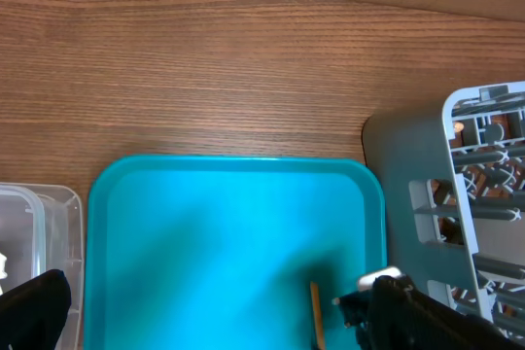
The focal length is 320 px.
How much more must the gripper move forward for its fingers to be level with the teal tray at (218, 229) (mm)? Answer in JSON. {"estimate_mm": 193}
